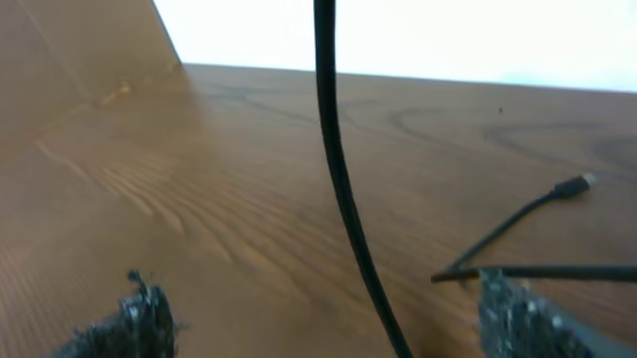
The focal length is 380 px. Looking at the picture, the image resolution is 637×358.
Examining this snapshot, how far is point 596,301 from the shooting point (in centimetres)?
21.7

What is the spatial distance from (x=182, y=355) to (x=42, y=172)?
0.454 m

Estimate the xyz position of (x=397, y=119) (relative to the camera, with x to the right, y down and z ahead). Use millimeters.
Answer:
(90, -68, 423)

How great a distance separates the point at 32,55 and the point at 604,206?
81.9cm

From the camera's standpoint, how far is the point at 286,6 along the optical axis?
0.567m

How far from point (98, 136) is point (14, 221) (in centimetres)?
19.5

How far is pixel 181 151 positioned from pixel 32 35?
0.395 m

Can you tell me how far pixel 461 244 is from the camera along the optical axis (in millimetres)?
270

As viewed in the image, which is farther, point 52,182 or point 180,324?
point 52,182

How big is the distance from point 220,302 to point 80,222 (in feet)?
0.786

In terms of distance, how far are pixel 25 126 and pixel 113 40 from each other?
8.90 inches

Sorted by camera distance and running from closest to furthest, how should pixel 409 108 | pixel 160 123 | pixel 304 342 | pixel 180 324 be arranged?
pixel 304 342, pixel 180 324, pixel 409 108, pixel 160 123

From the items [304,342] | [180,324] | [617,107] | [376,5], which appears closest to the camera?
[304,342]

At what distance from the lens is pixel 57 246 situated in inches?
15.40

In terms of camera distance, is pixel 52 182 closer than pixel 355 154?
No

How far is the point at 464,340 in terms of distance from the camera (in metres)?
0.218

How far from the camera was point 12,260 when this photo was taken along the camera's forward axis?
15.45 inches

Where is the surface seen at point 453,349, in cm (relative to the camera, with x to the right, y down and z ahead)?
(7.8, 9.8, 21.5)

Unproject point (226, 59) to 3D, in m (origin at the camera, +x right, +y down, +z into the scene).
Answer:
(-0.181, -0.236, 0.732)

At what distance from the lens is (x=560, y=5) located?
36.7 centimetres

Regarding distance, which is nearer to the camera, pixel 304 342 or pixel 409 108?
pixel 304 342

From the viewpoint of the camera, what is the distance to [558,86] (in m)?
0.412

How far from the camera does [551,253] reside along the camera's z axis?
247 millimetres
